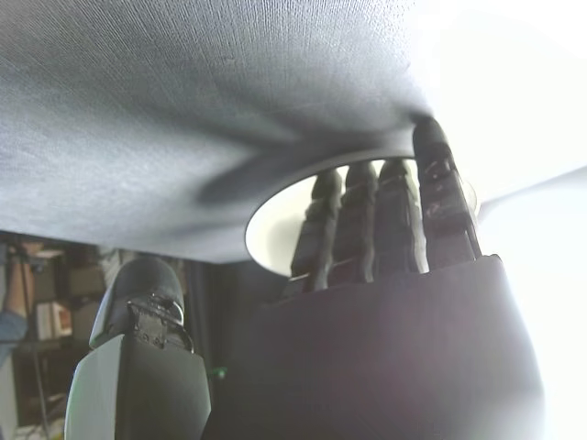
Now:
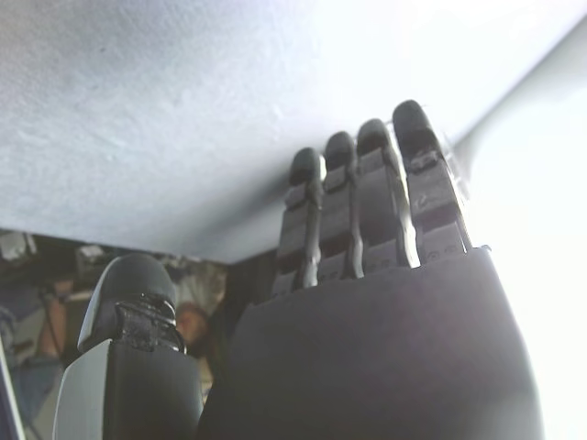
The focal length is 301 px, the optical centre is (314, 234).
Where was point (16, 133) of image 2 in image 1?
[162, 194]
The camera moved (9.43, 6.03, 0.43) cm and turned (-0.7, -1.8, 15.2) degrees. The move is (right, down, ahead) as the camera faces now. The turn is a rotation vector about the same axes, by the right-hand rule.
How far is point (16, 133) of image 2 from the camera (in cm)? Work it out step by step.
In image 1: (162, 194)
Lens distortion: too large to triangulate
Depth by eye ≈ 18.2 cm
